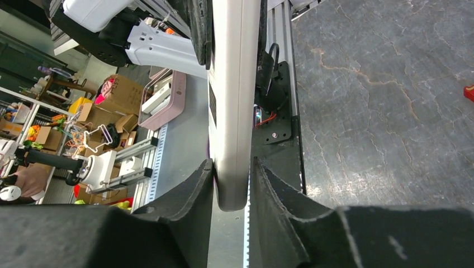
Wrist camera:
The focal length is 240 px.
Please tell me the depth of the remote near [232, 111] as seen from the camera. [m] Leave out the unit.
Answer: 0.105
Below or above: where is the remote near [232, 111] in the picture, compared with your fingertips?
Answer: above
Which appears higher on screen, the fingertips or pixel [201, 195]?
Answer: the fingertips
